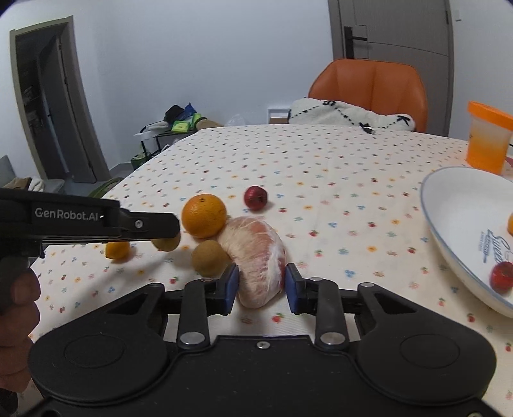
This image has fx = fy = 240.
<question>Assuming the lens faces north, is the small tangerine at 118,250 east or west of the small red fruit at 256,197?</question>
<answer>west</answer>
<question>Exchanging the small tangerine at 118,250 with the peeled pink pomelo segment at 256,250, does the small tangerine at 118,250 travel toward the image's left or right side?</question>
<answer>right</answer>
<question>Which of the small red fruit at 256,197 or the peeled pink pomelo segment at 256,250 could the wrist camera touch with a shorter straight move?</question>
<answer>the peeled pink pomelo segment</answer>
